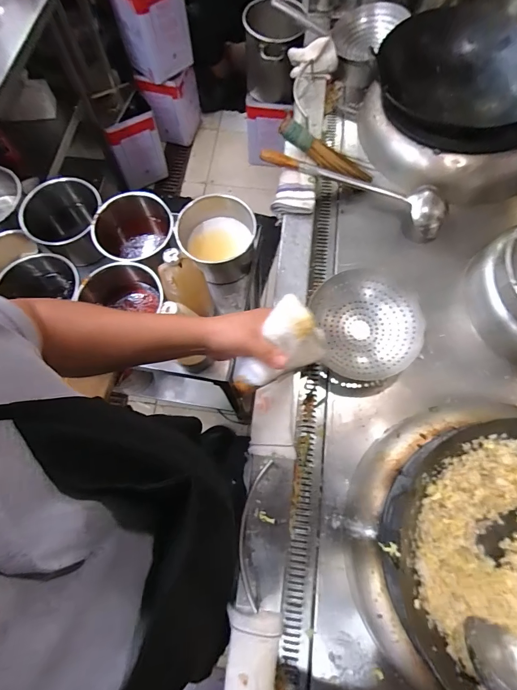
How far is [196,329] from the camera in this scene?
0.44 meters

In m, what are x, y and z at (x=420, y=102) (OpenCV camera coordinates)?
(0.489, -0.731, 1.070)

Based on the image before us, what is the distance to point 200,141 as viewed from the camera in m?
2.06

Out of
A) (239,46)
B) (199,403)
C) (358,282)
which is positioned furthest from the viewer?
(239,46)

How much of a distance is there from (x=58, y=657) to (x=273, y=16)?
5.807ft

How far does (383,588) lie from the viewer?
616 millimetres

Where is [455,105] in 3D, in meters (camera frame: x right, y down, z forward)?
(0.593, -0.720, 1.070)

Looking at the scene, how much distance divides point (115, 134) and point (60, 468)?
1.76 m

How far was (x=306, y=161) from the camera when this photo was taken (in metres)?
0.96

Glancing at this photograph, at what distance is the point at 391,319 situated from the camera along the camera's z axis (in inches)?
32.76

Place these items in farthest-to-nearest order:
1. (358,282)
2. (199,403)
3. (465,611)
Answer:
(199,403) > (358,282) > (465,611)

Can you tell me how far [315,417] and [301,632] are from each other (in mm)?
412

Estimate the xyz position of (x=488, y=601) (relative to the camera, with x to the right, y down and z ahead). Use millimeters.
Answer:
(379, 422, 584)

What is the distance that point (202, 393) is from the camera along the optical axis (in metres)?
1.34

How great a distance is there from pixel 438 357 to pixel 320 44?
38.76 inches

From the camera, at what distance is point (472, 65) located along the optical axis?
3.365ft

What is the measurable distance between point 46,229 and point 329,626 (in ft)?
3.53

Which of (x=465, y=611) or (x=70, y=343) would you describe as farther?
(x=465, y=611)

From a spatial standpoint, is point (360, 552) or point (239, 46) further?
point (239, 46)

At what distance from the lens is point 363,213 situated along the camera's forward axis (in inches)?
40.14

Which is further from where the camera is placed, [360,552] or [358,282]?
[358,282]

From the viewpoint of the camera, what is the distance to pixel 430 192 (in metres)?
0.92

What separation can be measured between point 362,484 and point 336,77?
4.059ft
